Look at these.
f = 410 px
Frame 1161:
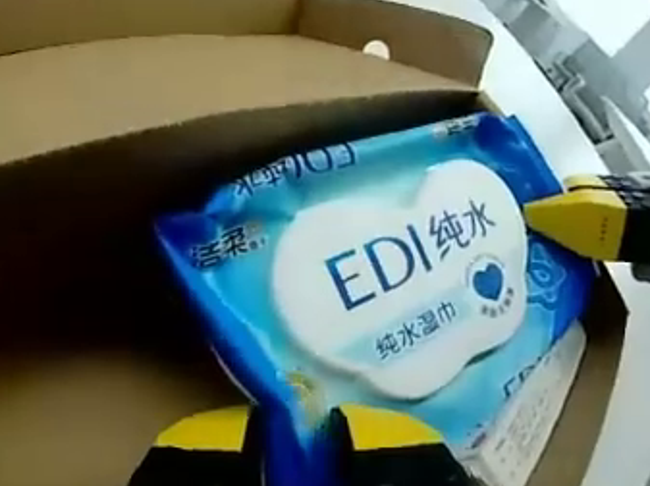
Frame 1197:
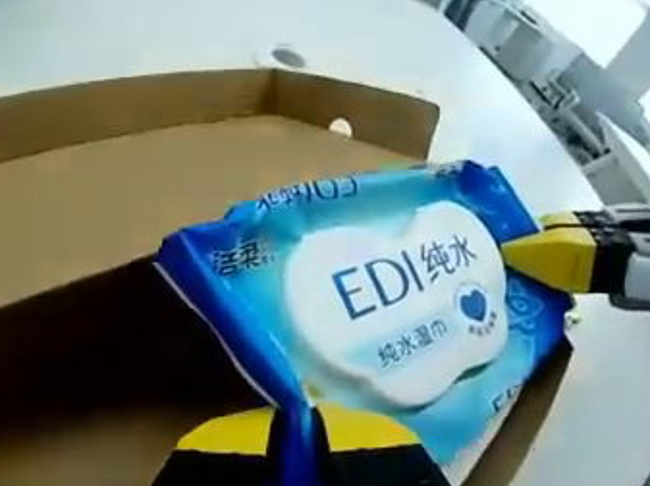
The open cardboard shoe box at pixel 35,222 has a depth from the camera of 13.5 cm.
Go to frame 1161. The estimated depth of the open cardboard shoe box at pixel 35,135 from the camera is 7.0 cm.
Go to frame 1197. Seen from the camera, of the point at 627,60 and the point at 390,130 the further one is the point at 627,60.
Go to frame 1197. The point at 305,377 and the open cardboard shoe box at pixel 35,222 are 12.2 cm apart.
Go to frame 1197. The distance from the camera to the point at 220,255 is 12.2 cm.
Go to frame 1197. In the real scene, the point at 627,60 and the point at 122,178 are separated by 535.0 cm, point to point.
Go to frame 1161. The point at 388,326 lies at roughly 12.5 cm from the camera.
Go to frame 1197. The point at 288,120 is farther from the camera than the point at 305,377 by 19.4 cm.
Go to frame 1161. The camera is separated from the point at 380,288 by 12.9 cm.
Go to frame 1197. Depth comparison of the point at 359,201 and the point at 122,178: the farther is the point at 122,178.
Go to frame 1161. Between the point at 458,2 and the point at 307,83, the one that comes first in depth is the point at 307,83.
